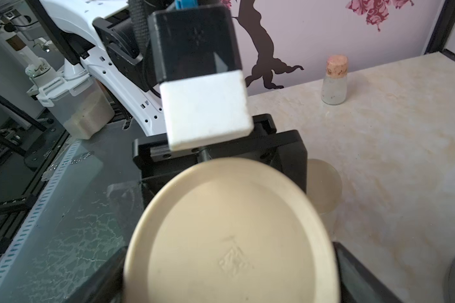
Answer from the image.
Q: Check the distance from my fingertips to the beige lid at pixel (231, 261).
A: About 2.0 cm
